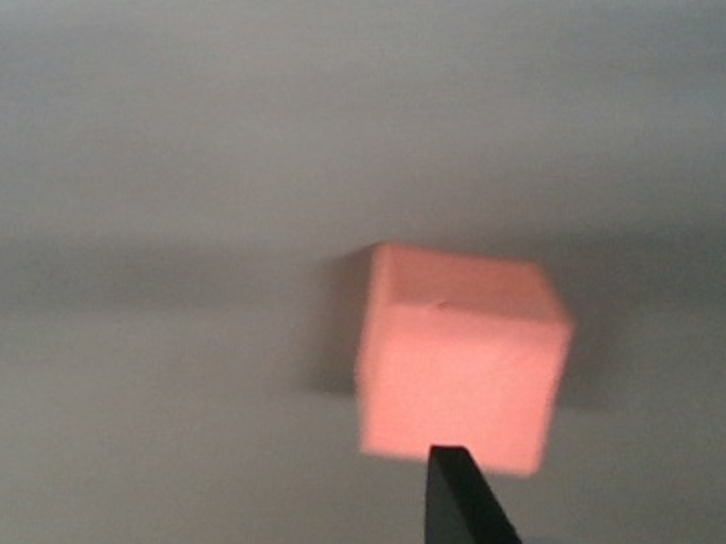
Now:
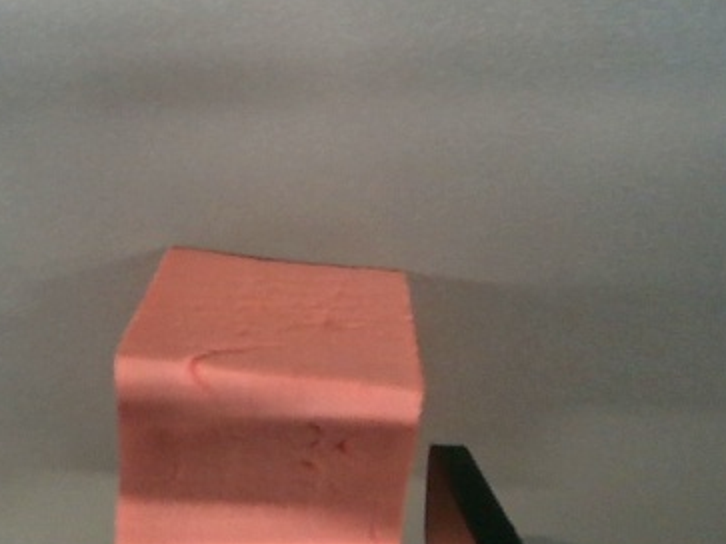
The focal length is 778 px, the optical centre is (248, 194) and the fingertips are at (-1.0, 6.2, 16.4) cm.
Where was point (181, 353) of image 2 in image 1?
[432, 305]
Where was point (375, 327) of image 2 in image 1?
[529, 294]
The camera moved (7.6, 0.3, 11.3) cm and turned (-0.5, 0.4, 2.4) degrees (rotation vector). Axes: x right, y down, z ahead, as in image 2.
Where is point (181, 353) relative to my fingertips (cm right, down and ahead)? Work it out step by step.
Same point in image 1: (432, 305)
Lens distortion: small
With the camera's turn undone = (432, 305) rotated by (0.5, -0.4, -2.4) degrees = (430, 290)
Parallax in x = 430 - 181 = 249 px
Pixels from centre = 430 - 248 = 182 px
Depth = (focal length · move right - pixels from centre · move ahead) / parallax = (778 · 7.6 - 182 · 11.3) / 249 = (5912.8 - 2056.6) / 249 = 3856.2 / 249 = 15.5 cm
Right of the camera = (x - centre x) · depth / focal length = (181 - 248) · 15.5 / 778 = -1.3 cm
Down from the camera = (y - centre y) · depth / focal length = (353 - 194) · 15.5 / 778 = 3.2 cm
Offset = (right, down, depth) - fingertips = (-1.3, 3.2, 15.5) - (-1.0, 6.2, 16.4) = (-0.3, -3.0, -0.9) cm
Between the fingers? no
